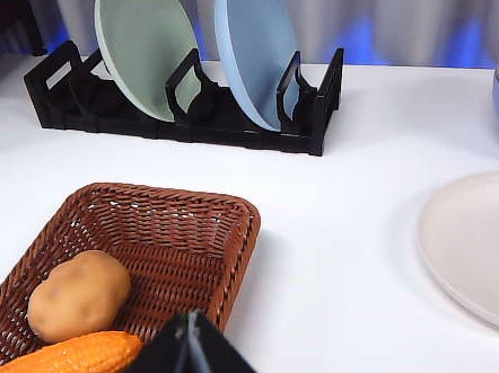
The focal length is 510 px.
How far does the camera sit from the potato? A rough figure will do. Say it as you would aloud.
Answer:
thirty-nine centimetres
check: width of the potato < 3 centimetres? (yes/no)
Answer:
no
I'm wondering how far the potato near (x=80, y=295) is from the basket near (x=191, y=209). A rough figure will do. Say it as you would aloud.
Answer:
fourteen centimetres
